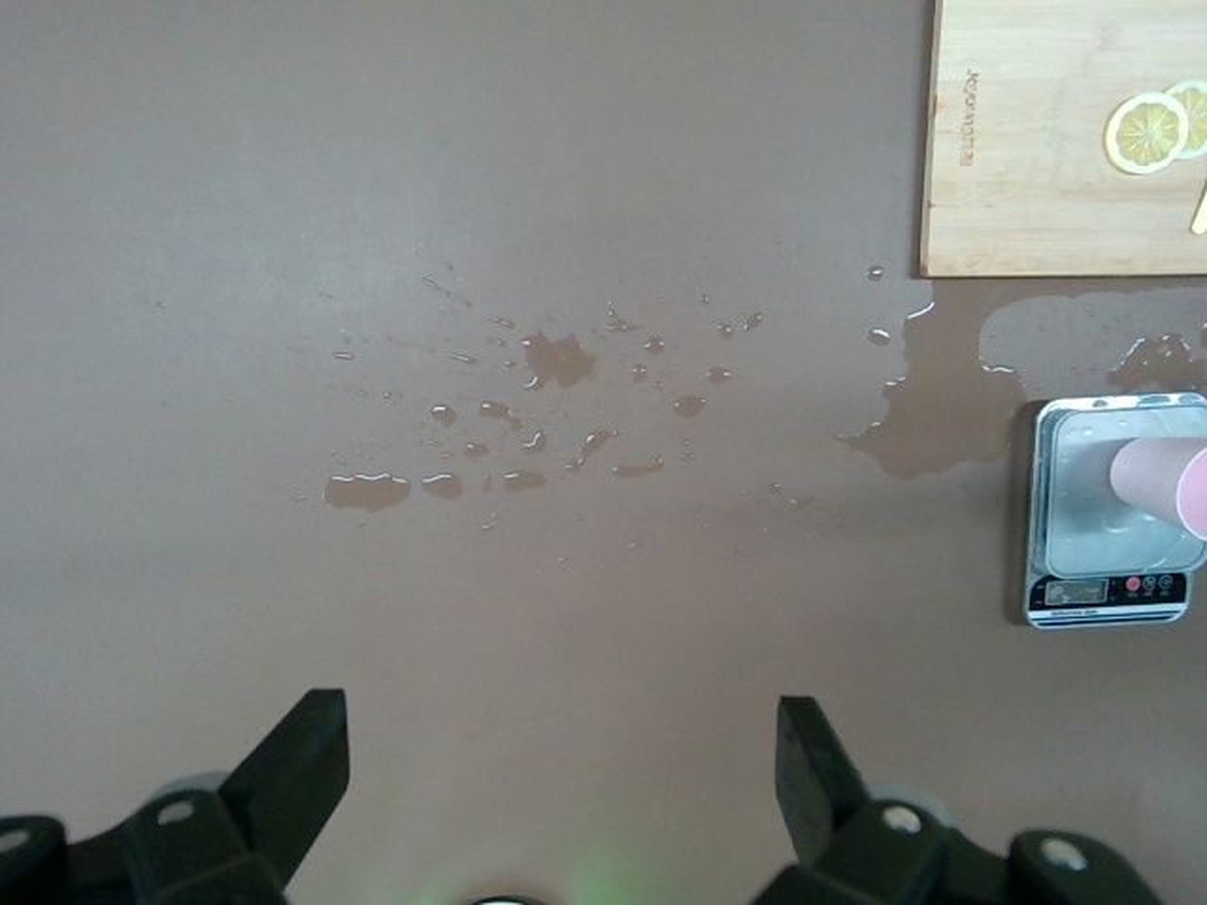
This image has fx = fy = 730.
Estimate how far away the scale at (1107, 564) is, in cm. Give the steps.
Actual size ≈ 20.3 cm
Edges: (1114, 396), (1114, 625)
Size in the image = 625 - 396 = 229 px
Distance = focal length · actual size / size in the image = 730 · 20.3 / 229 = 64.7 cm
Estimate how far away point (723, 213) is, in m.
0.585
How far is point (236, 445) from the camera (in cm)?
61.2
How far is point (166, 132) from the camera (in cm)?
56.4
